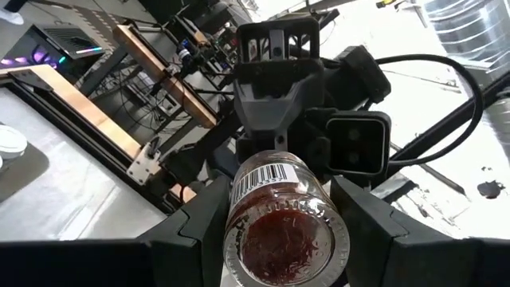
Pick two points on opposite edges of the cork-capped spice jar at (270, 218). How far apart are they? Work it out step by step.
Actual size ≈ 3.4 cm
Opposite edges: (228, 218), (342, 218)
Size in the image = 342 − 228 = 114 px
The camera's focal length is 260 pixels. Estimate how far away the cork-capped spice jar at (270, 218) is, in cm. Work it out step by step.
Depth = focal length × actual size / size in the image = 260 × 3.4 / 114 = 7.8 cm
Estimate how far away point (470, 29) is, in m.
2.016
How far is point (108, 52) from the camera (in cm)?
191.7
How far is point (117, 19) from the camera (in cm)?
426.0
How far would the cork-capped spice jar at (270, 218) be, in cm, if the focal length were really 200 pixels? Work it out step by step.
Depth = focal length × actual size / size in the image = 200 × 3.4 / 114 = 6.0 cm
